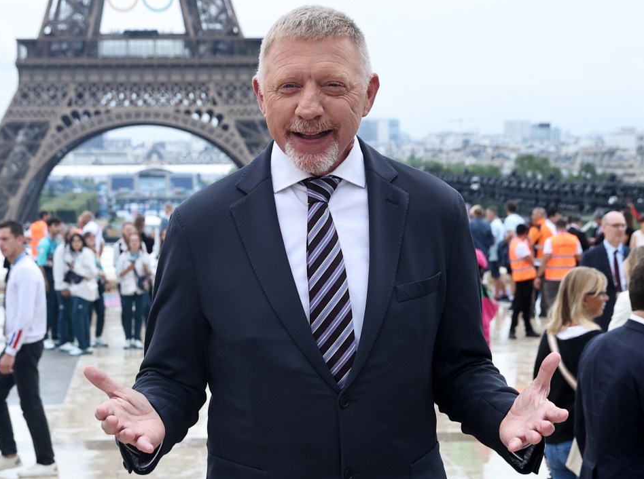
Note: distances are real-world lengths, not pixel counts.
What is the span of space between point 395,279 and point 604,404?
1.64 m

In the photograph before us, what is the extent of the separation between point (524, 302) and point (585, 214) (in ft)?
40.3

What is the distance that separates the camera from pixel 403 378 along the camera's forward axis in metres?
2.20

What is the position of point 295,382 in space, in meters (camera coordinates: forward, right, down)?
(2.16, -0.06, 0.34)

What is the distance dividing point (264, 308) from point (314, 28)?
68 cm

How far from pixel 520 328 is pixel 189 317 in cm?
1044

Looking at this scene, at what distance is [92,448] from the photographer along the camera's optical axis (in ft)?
22.2

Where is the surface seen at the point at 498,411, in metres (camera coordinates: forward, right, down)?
(2.18, 0.42, 0.41)

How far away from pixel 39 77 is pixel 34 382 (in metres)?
31.8

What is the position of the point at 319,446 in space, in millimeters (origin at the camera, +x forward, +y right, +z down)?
(2173, -6, 492)

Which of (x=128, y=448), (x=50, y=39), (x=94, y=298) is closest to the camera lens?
(x=128, y=448)

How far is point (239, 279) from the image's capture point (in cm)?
225

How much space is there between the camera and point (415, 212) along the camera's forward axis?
2359 millimetres

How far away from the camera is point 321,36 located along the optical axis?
2.20 meters

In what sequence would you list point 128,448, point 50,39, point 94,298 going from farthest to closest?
point 50,39 → point 94,298 → point 128,448

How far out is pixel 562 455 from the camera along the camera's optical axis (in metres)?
4.57

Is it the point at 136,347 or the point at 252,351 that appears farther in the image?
the point at 136,347

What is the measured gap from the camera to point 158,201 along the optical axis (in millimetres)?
54003

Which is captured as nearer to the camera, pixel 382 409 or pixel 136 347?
pixel 382 409

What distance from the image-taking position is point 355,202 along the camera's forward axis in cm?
235

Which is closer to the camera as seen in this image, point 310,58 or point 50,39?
point 310,58

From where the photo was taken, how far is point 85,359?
10038 millimetres

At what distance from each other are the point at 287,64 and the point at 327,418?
85 cm
